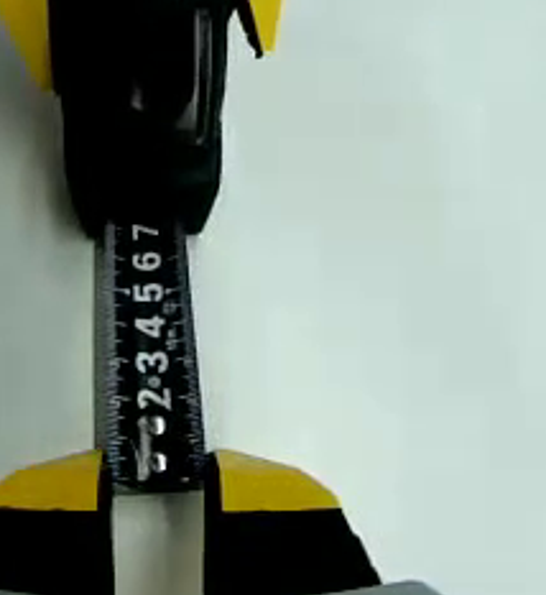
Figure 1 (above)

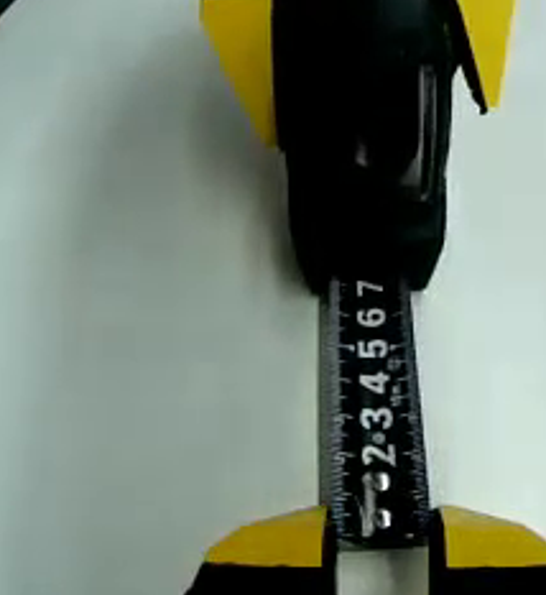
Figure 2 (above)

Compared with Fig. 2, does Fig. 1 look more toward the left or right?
right
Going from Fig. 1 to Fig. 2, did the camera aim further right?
no
